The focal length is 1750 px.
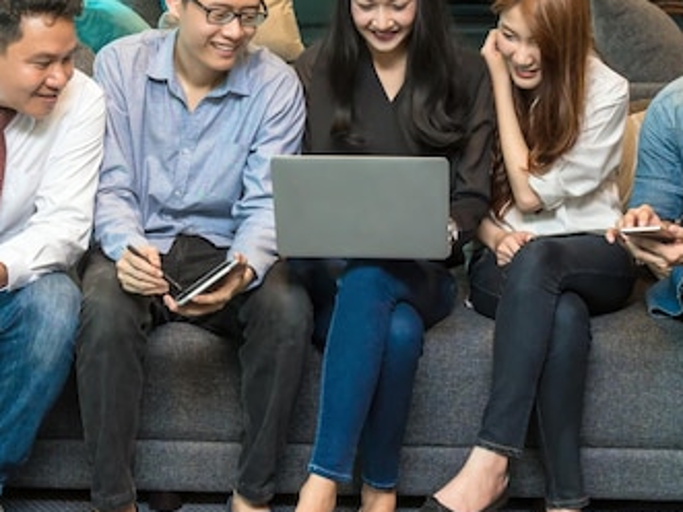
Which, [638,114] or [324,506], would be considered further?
[638,114]

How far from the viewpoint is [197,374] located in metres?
3.25

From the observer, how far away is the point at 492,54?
10.9 feet

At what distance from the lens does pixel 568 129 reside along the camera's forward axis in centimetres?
322

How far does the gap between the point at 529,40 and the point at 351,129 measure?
1.22 ft

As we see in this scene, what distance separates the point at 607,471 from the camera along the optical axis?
10.6 feet

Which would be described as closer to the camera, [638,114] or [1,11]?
[1,11]

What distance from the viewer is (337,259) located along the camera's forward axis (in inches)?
127

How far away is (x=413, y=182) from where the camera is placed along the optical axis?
291 centimetres

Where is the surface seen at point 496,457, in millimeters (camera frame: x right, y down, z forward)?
(267, 347, 3024)

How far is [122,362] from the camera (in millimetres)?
3081

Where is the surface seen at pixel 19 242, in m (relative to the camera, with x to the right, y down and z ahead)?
(-0.57, -0.02, 3.14)

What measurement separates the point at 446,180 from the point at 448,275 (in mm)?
433

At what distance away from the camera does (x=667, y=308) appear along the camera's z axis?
10.7ft

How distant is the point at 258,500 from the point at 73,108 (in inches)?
31.3

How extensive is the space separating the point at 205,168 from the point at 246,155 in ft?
0.27

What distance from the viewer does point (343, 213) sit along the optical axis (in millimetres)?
2955

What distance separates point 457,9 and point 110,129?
4019 mm

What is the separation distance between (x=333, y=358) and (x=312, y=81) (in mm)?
596

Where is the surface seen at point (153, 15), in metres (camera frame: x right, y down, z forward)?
(-0.61, -0.78, 5.66)
